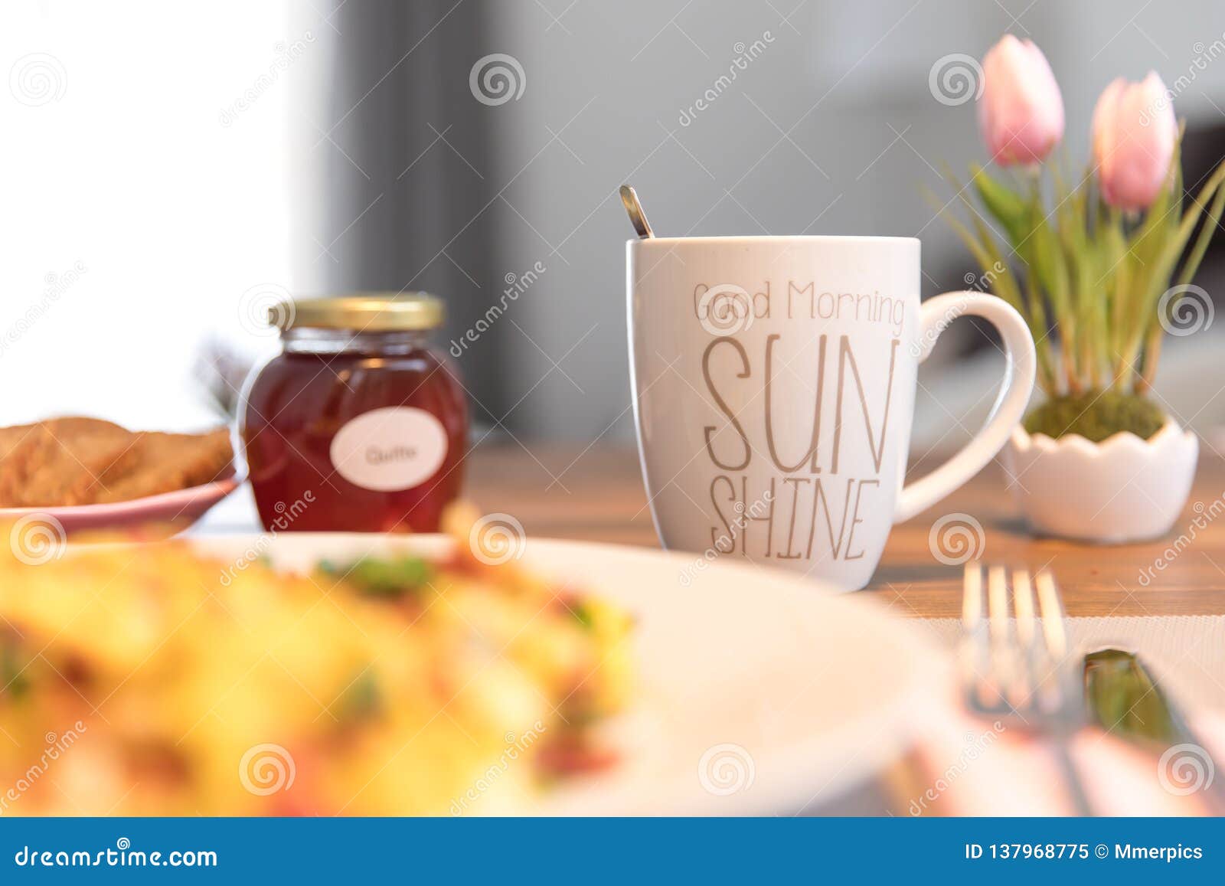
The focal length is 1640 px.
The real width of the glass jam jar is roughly 8.4 centimetres.
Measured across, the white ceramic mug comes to 12.1 centimetres.
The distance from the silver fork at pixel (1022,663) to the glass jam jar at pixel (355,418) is 24.8 centimetres.
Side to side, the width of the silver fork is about 3.0 centimetres.
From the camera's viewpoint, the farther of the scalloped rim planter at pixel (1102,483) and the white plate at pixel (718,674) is the scalloped rim planter.
